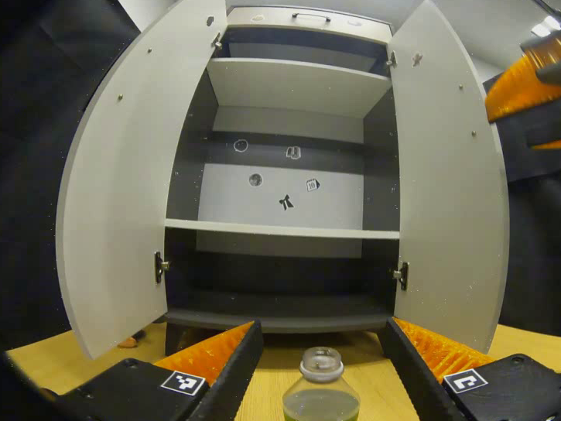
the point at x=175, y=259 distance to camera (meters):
0.474
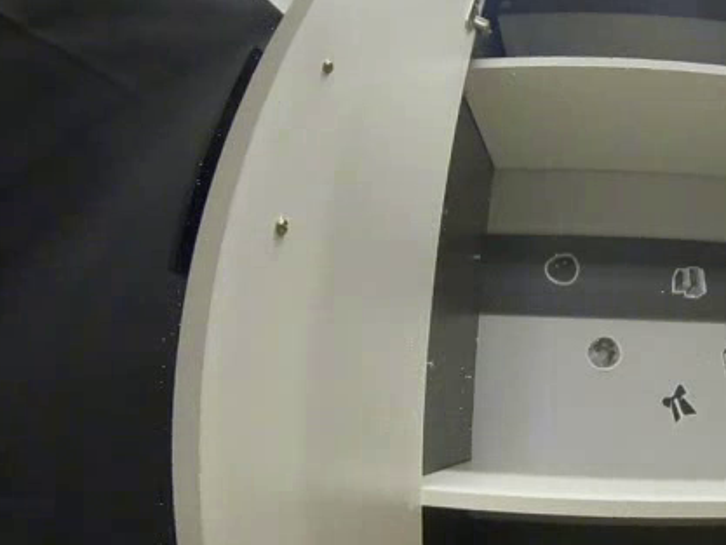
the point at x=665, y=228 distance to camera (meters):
0.598
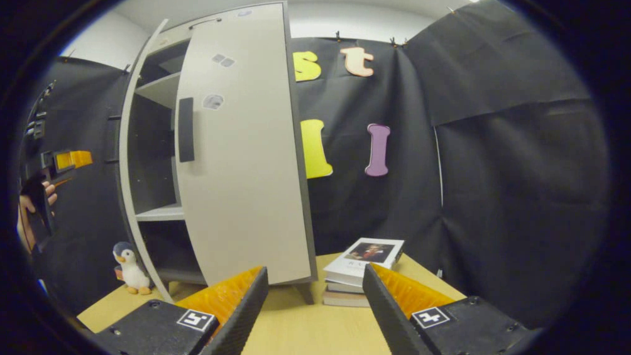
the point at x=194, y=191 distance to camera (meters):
0.340
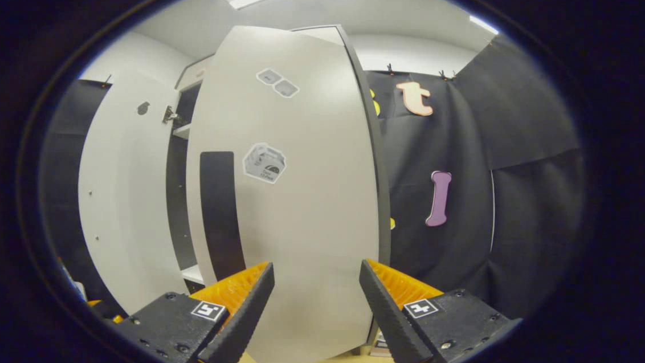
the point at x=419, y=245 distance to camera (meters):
0.700
